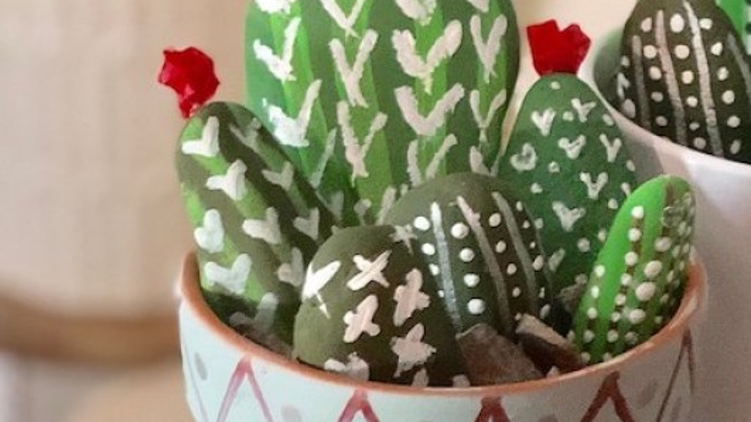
point <371, 326> distance from the terracotta pot rim at <440, 392> (centimetres) ... 1.8
point <519, 112> distance from point <474, 55> (centimetres) ... 1.7
depth of the terracotta pot rim at <440, 392> (centimetres) ... 53.3
